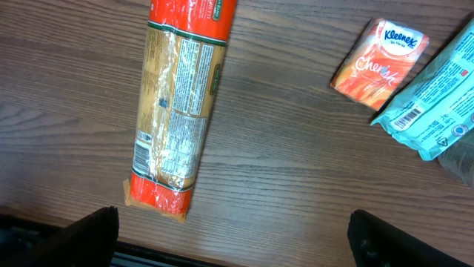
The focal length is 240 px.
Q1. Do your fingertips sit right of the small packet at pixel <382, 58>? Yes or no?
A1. No

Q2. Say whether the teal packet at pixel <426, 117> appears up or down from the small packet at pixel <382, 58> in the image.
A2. Down

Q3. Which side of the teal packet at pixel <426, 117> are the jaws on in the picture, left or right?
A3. Left

